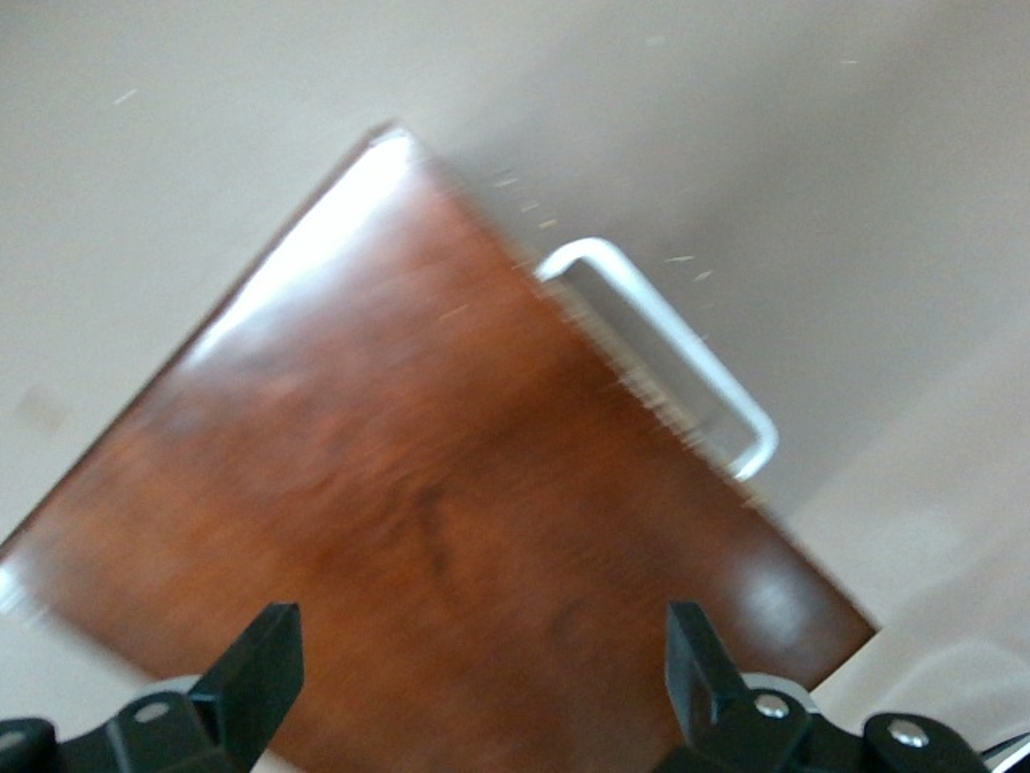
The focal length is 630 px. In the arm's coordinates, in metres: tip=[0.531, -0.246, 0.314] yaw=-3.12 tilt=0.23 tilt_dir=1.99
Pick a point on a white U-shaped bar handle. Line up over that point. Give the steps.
White U-shaped bar handle: pixel (599, 253)
Spot straight below the gripper: (472, 459)
Error right in the picture ≈ 0.069 m
Error up in the picture ≈ 0.082 m
Picture right, in the arm's axes = (cos(yaw), sin(yaw)) = (cos(-3.12), sin(-3.12)) = (-1.000, -0.022)
Picture up, in the arm's axes = (-sin(yaw), cos(yaw)) = (0.022, -1.000)
Move = error right · picture right + error up · picture up = 0.069 · (-1.000, -0.022) + 0.082 · (0.022, -1.000) = (-0.067, -0.084) m
Goal = tip + move = (0.531, -0.246) + (-0.067, -0.084) = (0.464, -0.330) m
Length of the move = √((-0.067)² + (-0.084)²) = 0.107 m
Lined up to begin with (within 0.02 m)? 0.107 ≥ 0.02, so no
